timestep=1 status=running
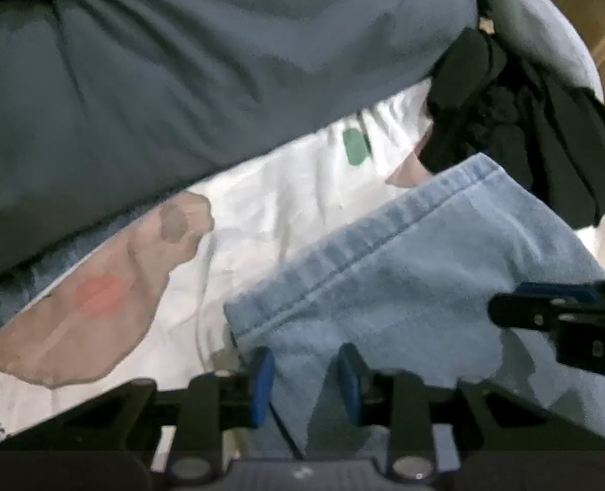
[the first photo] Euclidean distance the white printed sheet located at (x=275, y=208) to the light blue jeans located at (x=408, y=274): 140 mm
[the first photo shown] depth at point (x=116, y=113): 217 mm
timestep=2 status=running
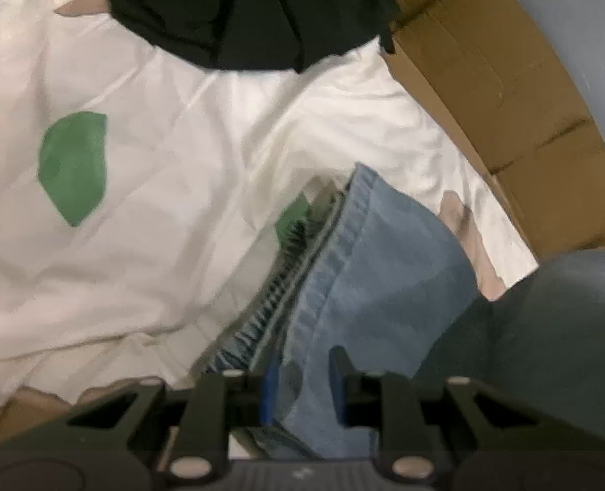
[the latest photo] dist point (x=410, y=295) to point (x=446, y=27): 506 mm
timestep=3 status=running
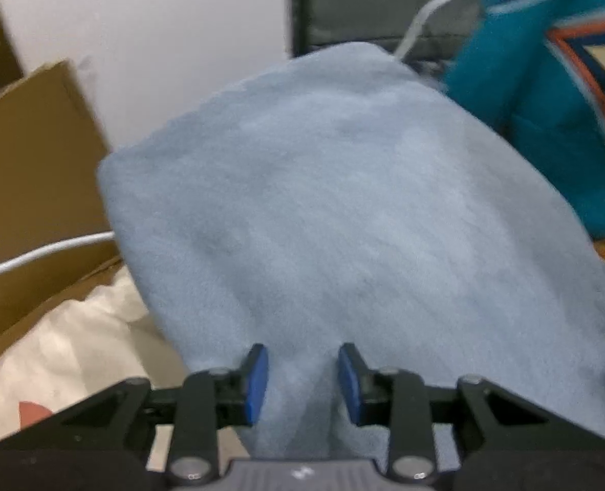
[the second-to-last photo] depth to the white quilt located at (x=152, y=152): 230 mm
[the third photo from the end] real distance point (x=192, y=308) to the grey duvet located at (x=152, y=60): 164 mm
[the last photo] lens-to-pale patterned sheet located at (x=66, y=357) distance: 249 mm
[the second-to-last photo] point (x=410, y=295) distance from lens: 282 mm
